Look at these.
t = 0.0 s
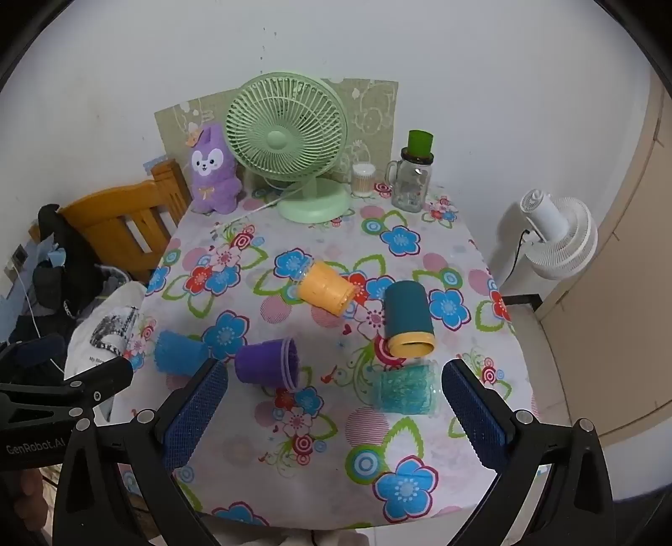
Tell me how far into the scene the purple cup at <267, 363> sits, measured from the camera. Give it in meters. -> Its depth is about 0.296 metres.
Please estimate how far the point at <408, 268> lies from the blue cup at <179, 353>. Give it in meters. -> Around 0.408 metres, point to point.
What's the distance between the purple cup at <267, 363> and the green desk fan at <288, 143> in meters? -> ~0.328 metres
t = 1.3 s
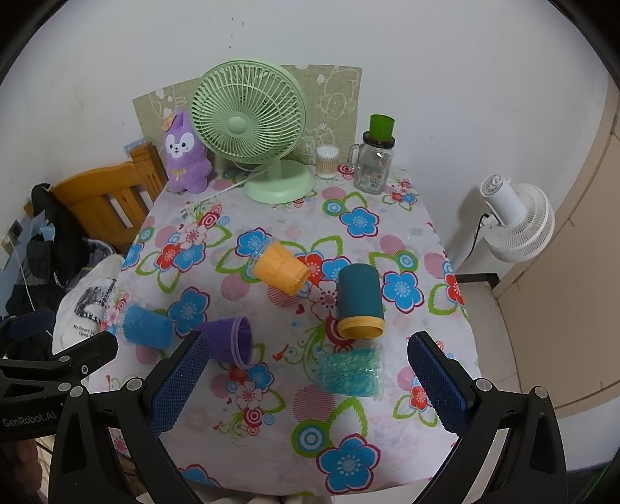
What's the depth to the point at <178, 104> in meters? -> Looks like 0.443 metres.
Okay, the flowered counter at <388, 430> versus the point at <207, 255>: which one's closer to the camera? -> It's the flowered counter at <388, 430>.
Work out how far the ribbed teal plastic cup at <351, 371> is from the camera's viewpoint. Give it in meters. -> 0.260 metres from the camera.
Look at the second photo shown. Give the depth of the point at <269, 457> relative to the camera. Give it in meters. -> It's 0.242 metres away.
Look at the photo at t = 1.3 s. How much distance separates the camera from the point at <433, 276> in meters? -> Close to 0.407 metres.
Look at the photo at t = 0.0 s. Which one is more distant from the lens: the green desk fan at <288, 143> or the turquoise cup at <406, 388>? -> Looks like the green desk fan.
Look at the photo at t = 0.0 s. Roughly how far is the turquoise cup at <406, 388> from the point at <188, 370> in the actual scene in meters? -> I get 0.290 metres.
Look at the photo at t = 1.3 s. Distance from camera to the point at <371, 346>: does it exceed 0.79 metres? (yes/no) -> No
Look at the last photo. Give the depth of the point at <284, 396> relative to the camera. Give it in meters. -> Maybe 0.296 metres.
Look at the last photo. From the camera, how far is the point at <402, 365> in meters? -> Depth: 0.317 metres.
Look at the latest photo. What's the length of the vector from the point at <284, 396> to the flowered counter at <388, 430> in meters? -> Just about 0.156 metres.
